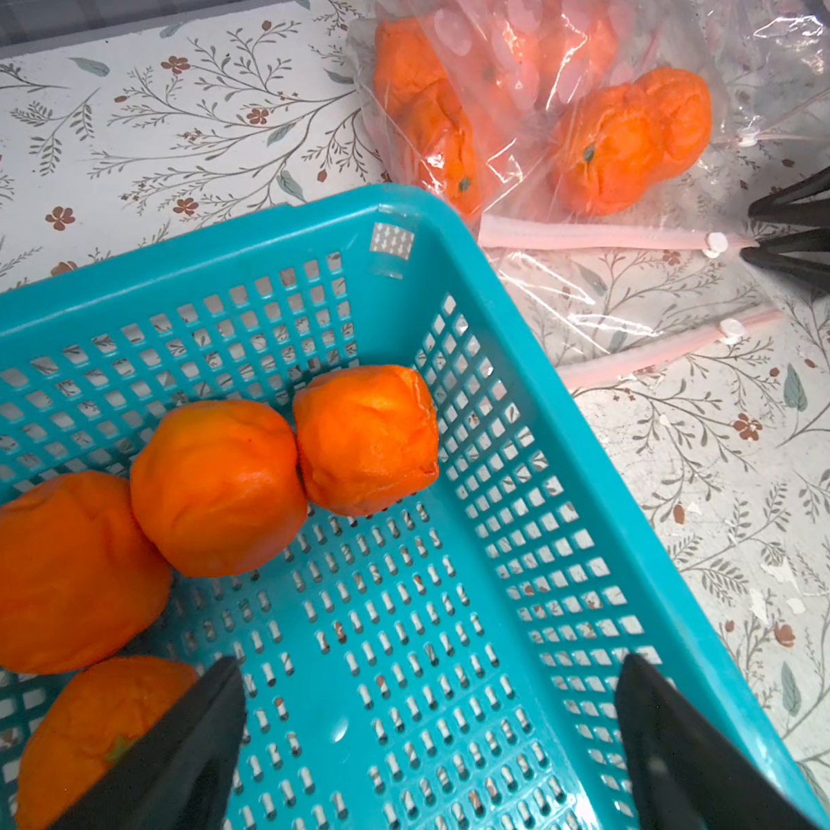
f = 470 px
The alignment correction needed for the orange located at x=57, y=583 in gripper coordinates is 130 mm to the left and 35 mm down.
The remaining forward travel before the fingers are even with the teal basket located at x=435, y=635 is 100 mm.
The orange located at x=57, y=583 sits 146 mm from the gripper's fingertips.
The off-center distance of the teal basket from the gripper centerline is 4 mm to the right.
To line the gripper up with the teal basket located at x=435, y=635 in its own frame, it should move 4 mm to the right and 111 mm down.
